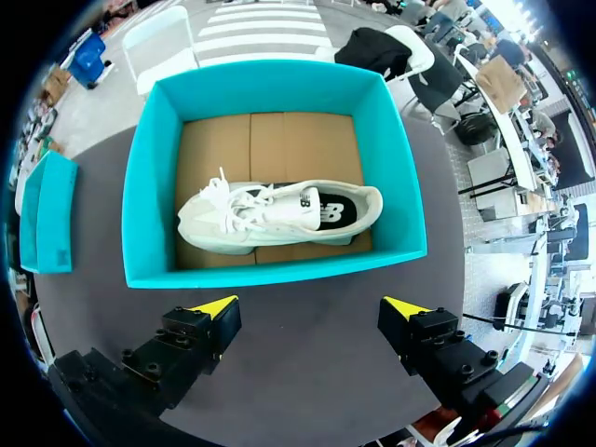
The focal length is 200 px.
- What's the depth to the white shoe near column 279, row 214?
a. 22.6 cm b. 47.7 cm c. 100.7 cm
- a
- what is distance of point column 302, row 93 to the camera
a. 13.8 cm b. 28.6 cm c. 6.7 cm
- b
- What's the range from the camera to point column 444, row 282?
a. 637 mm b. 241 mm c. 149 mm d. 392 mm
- d
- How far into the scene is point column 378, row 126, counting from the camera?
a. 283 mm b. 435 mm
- a
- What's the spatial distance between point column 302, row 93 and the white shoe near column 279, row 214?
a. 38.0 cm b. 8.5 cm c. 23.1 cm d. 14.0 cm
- c
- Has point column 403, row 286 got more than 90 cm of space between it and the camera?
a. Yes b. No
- b
